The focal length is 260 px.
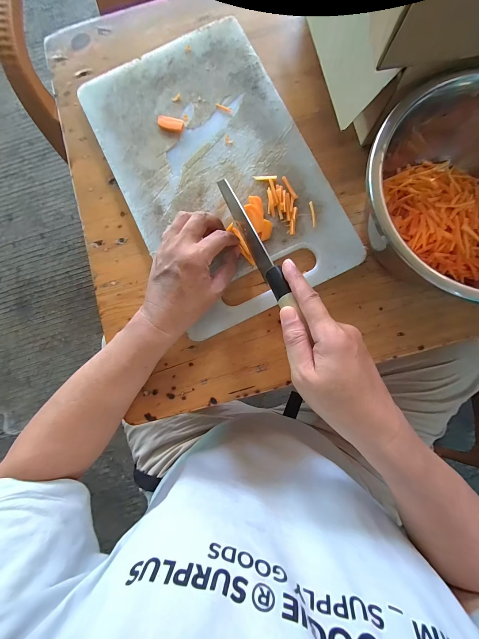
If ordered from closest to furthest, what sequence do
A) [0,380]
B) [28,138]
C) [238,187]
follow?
[238,187] < [0,380] < [28,138]

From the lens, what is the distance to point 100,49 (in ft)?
1.248

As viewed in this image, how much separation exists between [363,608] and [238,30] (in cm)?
64.8

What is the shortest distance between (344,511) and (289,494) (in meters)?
0.056

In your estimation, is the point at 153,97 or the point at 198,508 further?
the point at 153,97

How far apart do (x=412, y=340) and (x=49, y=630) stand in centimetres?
42.6

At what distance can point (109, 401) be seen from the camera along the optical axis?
283 millimetres

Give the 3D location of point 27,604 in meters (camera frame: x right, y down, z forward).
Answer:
(-0.153, 0.206, 0.185)

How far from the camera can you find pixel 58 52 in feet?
1.278

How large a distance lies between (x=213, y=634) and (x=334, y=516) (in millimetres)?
144

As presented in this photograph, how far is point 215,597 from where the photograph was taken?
0.178 m

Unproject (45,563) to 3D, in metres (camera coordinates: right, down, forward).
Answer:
(-0.165, 0.208, 0.218)

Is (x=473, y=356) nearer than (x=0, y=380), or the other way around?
(x=473, y=356)

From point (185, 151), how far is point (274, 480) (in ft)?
1.428

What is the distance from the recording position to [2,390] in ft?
3.243

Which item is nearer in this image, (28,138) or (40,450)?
(40,450)

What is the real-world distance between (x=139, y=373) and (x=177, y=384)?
5.7cm

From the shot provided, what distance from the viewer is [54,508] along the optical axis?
250 millimetres

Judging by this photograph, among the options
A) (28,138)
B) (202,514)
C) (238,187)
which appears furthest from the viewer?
(28,138)

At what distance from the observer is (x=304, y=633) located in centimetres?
16.5

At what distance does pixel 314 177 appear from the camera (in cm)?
33.9

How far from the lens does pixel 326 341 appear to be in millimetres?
211

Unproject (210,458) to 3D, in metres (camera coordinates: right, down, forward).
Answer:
(-0.038, 0.182, 0.334)
